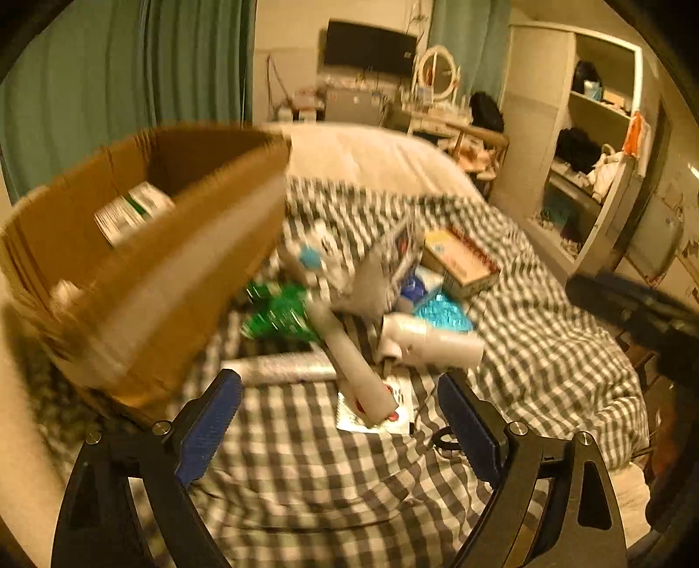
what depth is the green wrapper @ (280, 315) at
22.6 cm
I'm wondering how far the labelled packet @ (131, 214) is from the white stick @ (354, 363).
26.2 cm
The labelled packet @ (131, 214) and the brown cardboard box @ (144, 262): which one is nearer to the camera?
the brown cardboard box
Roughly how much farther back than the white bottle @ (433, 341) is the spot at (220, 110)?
142.4 cm
